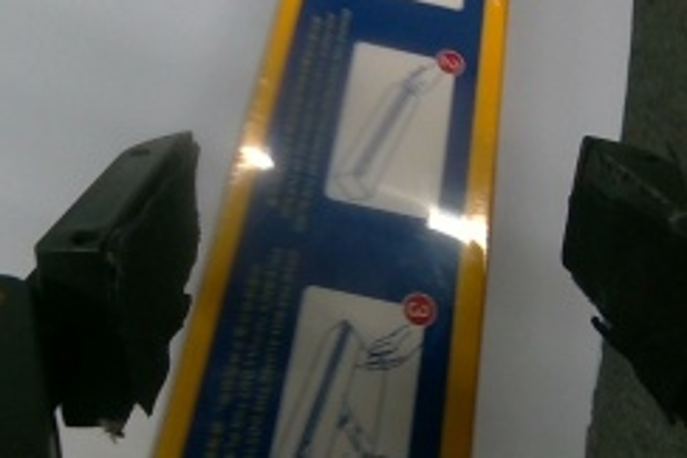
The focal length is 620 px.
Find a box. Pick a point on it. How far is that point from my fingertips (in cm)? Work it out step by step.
Where the fingertips would meet: pixel (369, 185), depth ≈ 11.2 cm
Box: pixel (323, 391), depth ≈ 11.3 cm
Forward = object depth − fingertip depth = 11.3 − 11.2 = 0.1 cm
Right of the fingertips ≈ -0.8 cm
Down from the fingertips ≈ 3.8 cm
Distance = √(forward² + right² + down²) = √(0.1² + (-0.8)² + 3.8²) = 3.9 cm
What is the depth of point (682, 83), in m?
0.996
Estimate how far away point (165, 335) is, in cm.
8.2
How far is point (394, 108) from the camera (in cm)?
13.9
